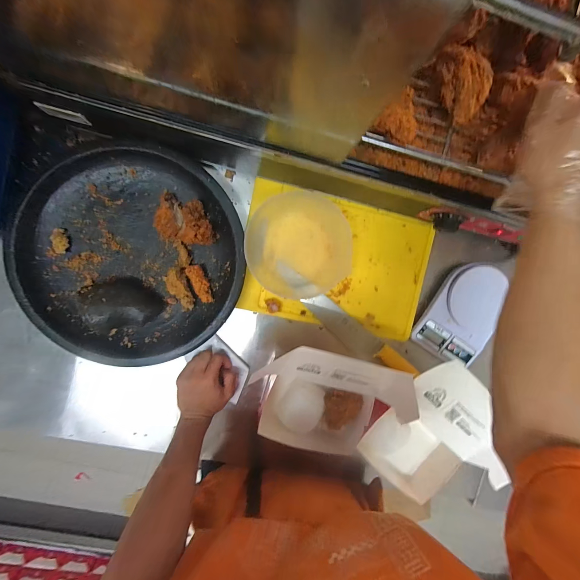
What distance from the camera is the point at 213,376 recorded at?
48.2 cm

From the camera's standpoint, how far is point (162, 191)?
17.35 inches

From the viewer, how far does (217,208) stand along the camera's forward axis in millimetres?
450

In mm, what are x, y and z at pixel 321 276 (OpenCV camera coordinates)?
(57, -26, 502)

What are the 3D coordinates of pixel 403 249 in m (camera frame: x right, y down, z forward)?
(0.213, -0.076, 0.513)

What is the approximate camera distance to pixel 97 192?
436 millimetres

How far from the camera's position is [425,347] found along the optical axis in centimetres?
52.9

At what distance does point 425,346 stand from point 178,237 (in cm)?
49.3

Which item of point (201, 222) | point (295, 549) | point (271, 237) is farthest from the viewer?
point (271, 237)

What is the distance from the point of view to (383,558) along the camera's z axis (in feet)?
0.868

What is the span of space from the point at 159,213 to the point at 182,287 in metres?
0.123

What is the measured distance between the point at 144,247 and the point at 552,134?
1.767ft

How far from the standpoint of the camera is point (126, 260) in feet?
1.502

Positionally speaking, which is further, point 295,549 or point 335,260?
point 335,260

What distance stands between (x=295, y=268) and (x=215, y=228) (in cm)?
15.4

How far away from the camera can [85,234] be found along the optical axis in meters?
0.440

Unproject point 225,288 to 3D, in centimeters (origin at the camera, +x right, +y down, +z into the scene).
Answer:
(-11.0, -0.3, 46.4)

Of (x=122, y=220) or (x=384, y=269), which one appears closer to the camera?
(x=122, y=220)

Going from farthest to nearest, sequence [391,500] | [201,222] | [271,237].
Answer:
[391,500], [271,237], [201,222]

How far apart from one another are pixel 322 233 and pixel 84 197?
38.9 cm

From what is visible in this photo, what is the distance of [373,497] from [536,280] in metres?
0.465

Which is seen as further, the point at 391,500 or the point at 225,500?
the point at 391,500

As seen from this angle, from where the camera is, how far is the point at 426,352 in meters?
0.530
